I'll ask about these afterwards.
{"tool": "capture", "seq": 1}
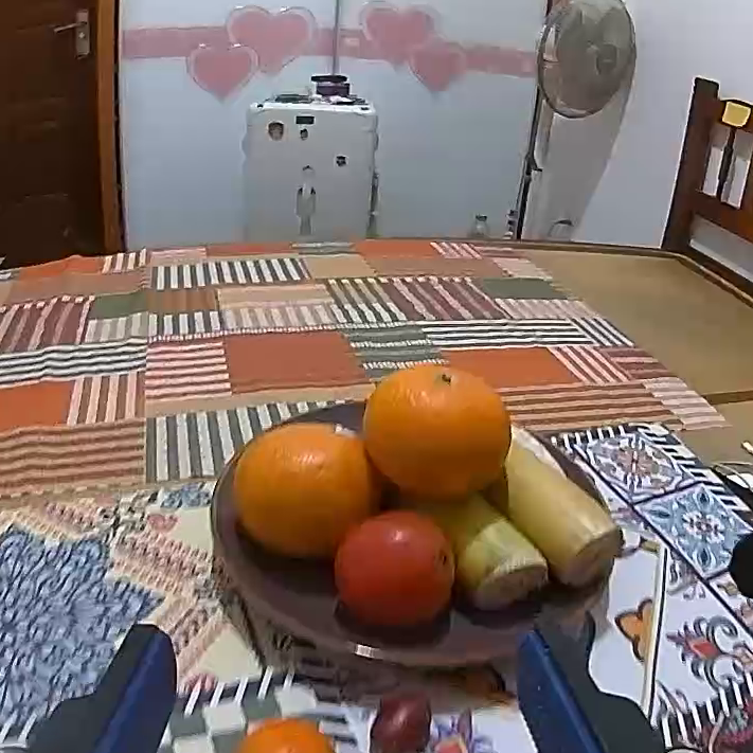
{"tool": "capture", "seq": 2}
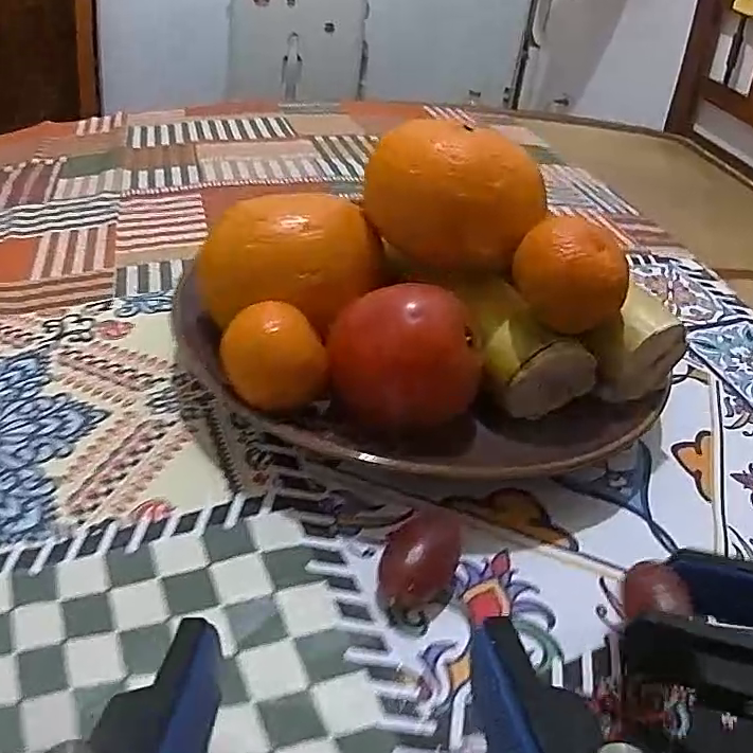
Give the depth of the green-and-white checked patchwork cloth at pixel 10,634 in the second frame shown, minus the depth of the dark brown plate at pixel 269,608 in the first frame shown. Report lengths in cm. -9.7 cm
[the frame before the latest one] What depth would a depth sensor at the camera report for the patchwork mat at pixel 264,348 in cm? about 91.2 cm
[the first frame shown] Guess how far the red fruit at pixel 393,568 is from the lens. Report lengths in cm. about 24.6 cm
